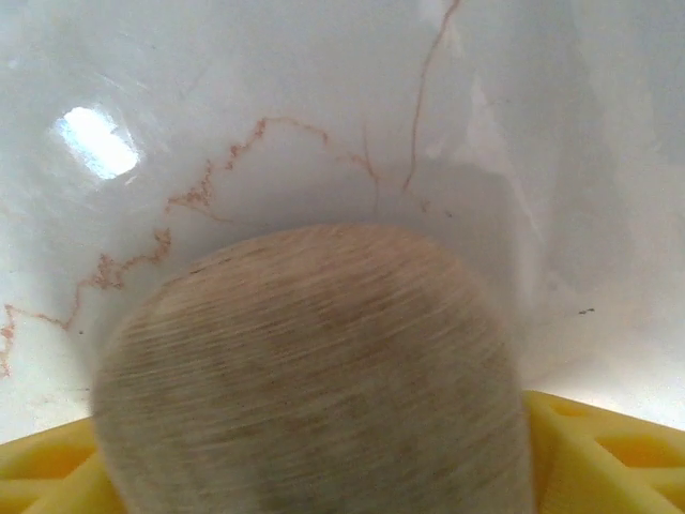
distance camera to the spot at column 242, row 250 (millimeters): 70
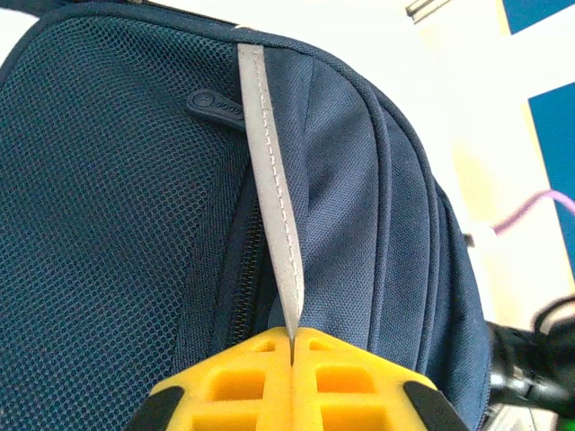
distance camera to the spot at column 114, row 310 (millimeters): 118
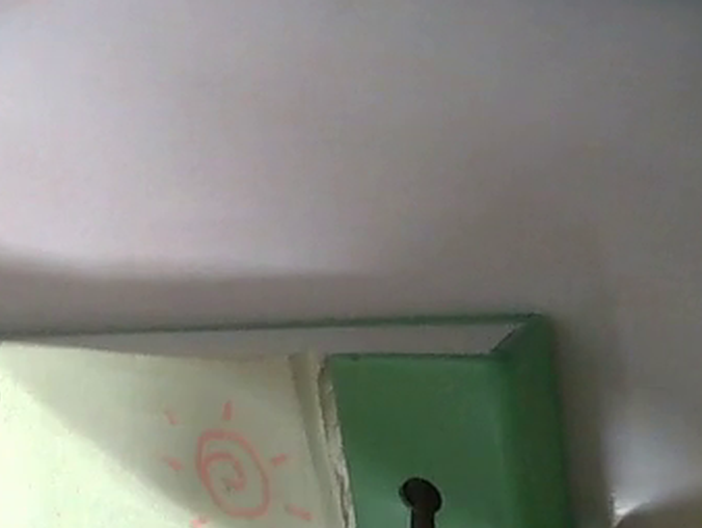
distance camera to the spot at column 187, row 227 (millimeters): 110
